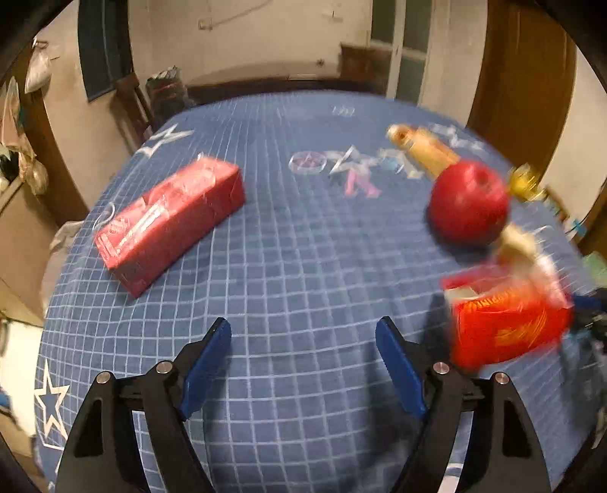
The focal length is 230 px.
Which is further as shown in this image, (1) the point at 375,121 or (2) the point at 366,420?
(1) the point at 375,121

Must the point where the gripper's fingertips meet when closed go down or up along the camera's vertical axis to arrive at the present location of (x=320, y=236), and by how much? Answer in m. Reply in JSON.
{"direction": "up", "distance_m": 0.051}

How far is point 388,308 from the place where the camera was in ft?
0.44

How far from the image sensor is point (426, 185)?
21.8 cm

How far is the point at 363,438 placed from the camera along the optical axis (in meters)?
0.09

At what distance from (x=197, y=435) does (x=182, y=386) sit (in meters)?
0.05

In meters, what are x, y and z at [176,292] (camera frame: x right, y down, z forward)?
(-0.084, 0.023, 0.136)

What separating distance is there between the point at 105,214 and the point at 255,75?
886 millimetres

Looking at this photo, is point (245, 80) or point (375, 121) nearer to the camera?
point (375, 121)

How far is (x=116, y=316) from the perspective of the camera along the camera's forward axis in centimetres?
12.0

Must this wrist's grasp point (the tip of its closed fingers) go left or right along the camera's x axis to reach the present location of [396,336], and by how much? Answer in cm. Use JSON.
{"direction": "right", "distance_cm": 4.0}

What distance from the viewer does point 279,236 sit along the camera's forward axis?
0.553 ft

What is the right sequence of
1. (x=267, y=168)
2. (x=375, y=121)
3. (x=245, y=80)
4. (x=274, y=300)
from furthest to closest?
(x=245, y=80) → (x=375, y=121) → (x=267, y=168) → (x=274, y=300)

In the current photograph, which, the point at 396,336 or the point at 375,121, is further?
the point at 375,121

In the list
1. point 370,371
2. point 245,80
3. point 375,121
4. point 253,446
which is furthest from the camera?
point 245,80

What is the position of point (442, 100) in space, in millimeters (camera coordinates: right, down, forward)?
(1333, -1523, 1549)

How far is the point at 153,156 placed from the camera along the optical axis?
0.26 m

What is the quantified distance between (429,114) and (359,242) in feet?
1.68

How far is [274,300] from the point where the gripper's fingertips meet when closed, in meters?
0.02

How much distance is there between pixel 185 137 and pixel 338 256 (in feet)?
1.03

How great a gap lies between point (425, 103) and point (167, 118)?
7.783 ft

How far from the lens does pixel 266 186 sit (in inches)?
8.17

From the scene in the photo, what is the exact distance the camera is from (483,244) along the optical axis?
5.67 inches

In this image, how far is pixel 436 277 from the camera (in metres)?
0.15

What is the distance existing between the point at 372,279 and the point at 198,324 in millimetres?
112

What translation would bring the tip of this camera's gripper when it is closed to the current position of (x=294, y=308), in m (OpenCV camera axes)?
(-0.005, -0.005, 0.003)

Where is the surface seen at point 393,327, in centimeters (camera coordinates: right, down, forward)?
(4.1, 3.1, 9.7)
